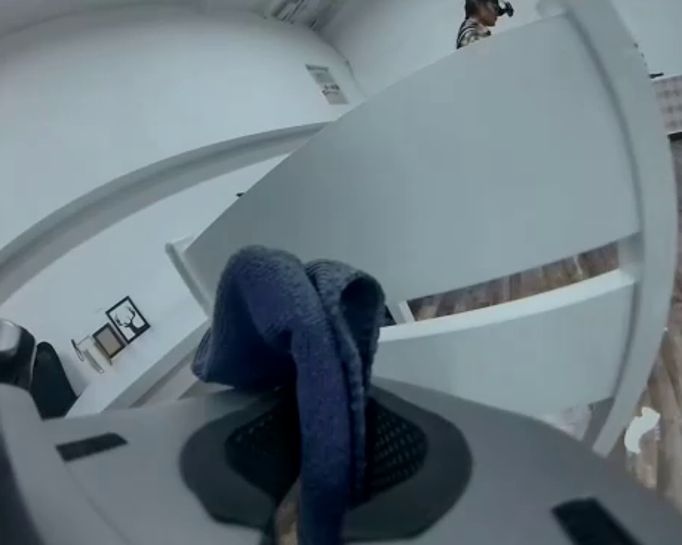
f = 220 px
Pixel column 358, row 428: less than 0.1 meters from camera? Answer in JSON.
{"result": true}
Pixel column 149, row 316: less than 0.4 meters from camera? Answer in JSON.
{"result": false}
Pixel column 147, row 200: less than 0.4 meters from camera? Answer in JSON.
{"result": false}
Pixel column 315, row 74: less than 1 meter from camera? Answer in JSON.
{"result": false}
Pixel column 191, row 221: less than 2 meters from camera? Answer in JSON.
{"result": true}
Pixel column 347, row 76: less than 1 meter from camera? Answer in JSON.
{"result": false}
